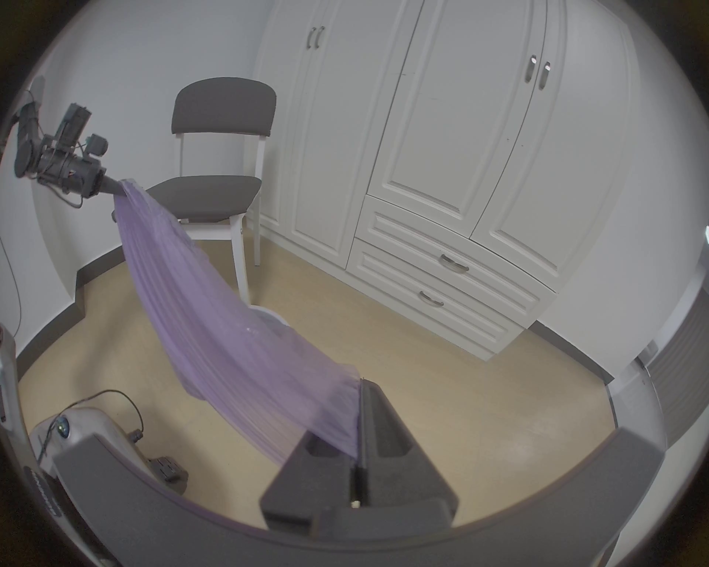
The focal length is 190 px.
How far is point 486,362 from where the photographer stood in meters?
0.755

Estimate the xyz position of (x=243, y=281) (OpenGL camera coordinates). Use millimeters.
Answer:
(-325, 8, -512)

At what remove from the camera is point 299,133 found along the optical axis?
0.666 meters

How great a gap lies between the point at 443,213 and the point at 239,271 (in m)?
0.654

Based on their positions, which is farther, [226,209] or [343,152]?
[343,152]

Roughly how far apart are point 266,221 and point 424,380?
111.3 centimetres

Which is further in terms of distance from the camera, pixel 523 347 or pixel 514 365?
pixel 523 347

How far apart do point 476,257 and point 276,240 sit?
3.323 ft

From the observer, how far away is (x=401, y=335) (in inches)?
30.73

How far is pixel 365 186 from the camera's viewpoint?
66.3 cm

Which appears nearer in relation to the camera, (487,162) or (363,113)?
(487,162)

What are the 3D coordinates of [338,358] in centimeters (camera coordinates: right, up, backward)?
(-5.5, -25.6, -63.5)

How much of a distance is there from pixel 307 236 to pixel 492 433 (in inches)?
45.67

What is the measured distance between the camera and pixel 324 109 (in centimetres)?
57.0

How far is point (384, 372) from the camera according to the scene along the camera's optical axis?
628 mm

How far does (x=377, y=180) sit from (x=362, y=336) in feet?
1.915

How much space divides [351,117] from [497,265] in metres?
0.727

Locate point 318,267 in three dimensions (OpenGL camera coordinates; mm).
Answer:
(-194, 89, -1002)

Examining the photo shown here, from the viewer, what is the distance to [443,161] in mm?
501

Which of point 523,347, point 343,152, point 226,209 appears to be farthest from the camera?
point 523,347

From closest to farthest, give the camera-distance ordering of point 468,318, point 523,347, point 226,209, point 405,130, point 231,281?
point 226,209, point 405,130, point 468,318, point 231,281, point 523,347

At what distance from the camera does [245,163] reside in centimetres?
87.9

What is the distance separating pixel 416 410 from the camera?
537 millimetres
